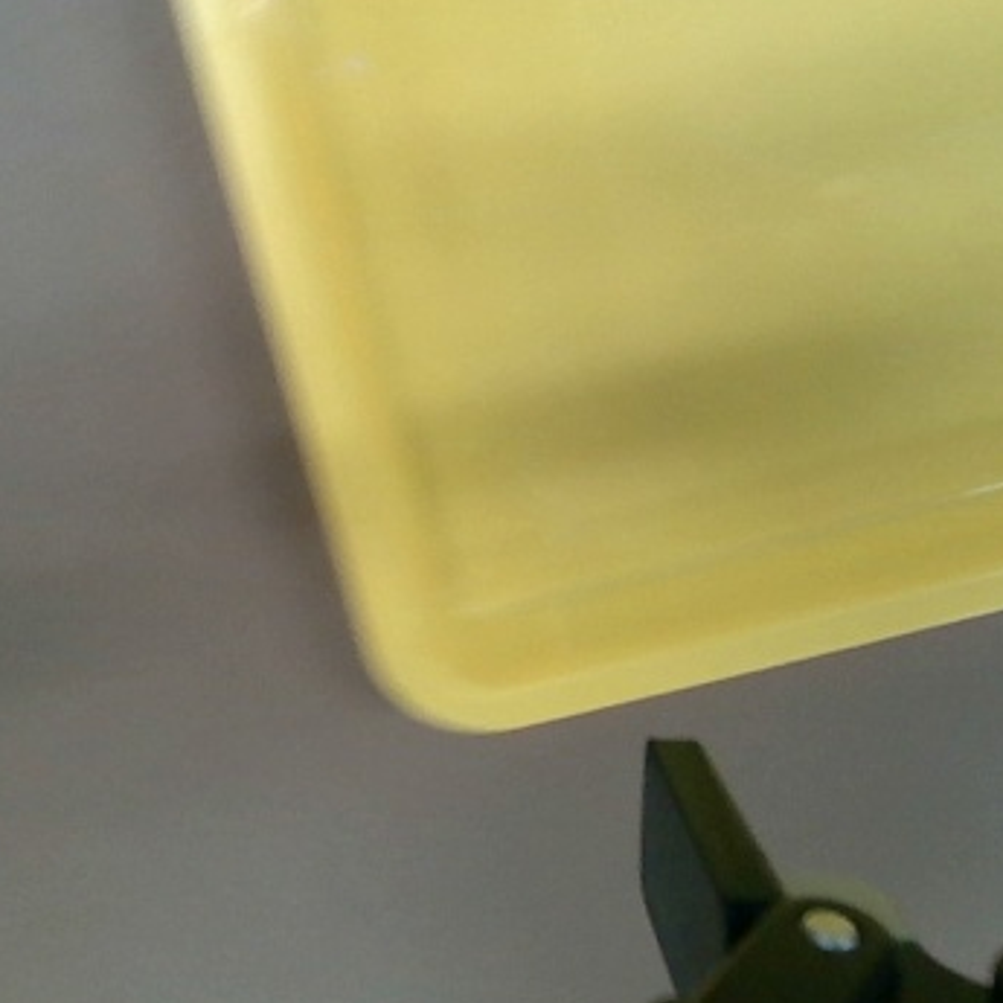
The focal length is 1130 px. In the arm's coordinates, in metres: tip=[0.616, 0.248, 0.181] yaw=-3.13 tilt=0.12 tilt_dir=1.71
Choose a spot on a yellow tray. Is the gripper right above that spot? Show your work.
Yellow tray: at (771, 175)
Where the gripper would land: (343, 434)
Gap right in the picture ~ 0.127 m
Gap up in the picture ~ 0.069 m
Picture right, in the arm's axes = (cos(yaw), sin(yaw)) = (cos(-3.13), sin(-3.13)) = (-1.000, -0.012)
Picture up, in the arm's axes = (-sin(yaw), cos(yaw)) = (0.012, -1.000)
Move = gap right * picture right + gap up * picture up = 0.127 * (-1.000, -0.012) + 0.069 * (0.012, -1.000) = (-0.126, -0.071) m
Goal = tip + move = (0.616, 0.248) + (-0.126, -0.071) = (0.490, 0.177) m
Length of the move = sqrt((-0.126)**2 + (-0.071)**2) = 0.145 m
Lined up (within 0.02 m)? 0.145 >= 0.02, so no
